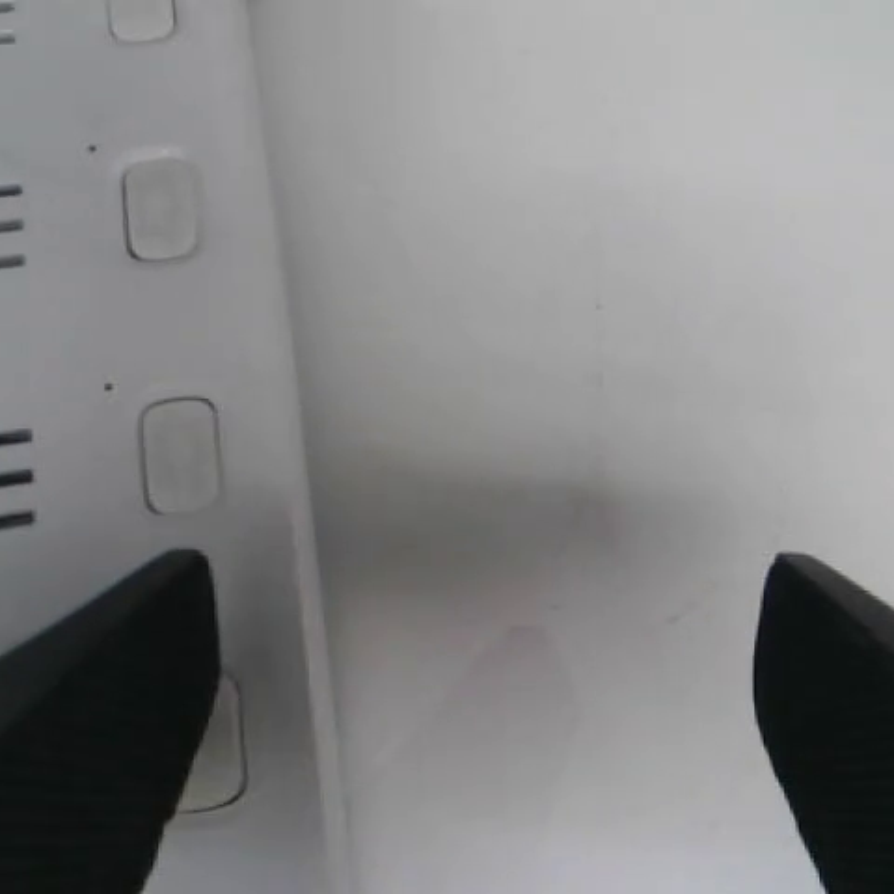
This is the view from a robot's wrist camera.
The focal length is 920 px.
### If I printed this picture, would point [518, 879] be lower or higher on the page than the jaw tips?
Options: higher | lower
lower

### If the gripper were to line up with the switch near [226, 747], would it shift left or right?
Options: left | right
left

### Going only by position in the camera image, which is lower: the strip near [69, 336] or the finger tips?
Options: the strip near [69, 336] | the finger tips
the finger tips

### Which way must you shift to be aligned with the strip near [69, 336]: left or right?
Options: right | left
left

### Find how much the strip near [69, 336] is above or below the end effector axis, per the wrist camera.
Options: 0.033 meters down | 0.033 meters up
0.033 meters up

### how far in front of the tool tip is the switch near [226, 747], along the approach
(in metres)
0.007 meters

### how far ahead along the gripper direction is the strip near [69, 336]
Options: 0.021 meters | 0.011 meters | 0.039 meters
0.039 meters

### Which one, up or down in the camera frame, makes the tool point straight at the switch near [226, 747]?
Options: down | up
down

